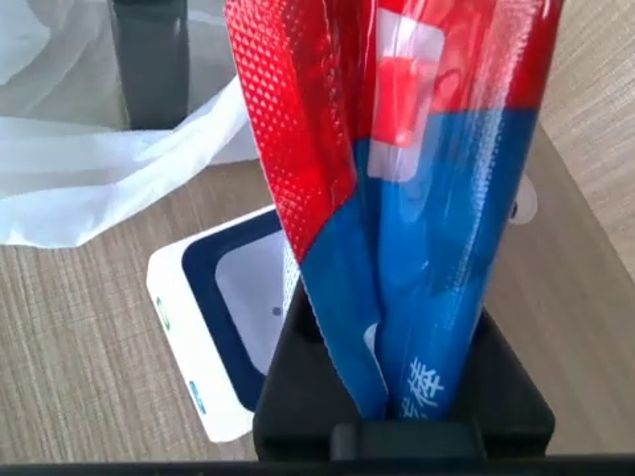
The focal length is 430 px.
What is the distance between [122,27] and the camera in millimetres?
200

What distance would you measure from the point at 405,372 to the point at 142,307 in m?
0.209

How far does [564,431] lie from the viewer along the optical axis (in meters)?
0.290

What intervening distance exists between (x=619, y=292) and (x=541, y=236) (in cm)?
8.3

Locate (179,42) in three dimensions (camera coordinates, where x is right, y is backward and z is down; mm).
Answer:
(-68, -213, -96)

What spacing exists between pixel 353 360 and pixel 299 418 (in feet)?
0.041

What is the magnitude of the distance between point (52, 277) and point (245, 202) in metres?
0.114

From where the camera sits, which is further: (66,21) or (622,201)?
(622,201)

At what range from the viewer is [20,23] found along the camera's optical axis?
26.3cm

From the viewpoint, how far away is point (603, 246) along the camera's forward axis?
1.191 feet

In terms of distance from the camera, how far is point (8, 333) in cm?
21.9

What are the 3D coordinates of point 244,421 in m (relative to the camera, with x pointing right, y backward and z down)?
(-0.031, -0.183, 0.077)

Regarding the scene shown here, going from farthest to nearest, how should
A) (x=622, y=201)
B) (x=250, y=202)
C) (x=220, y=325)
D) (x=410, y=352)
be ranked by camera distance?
(x=622, y=201) > (x=250, y=202) > (x=220, y=325) > (x=410, y=352)

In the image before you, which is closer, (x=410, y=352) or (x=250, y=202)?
(x=410, y=352)

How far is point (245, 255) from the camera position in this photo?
206 millimetres

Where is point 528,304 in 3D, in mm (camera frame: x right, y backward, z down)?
(159, -320, 50)

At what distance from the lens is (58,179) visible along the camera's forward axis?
23.0 centimetres

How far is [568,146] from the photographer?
0.380m

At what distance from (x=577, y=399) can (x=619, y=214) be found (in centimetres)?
16.1

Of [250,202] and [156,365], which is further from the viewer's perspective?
[250,202]

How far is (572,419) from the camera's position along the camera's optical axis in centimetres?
29.5

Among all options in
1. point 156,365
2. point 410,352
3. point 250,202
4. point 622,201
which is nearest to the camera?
point 410,352
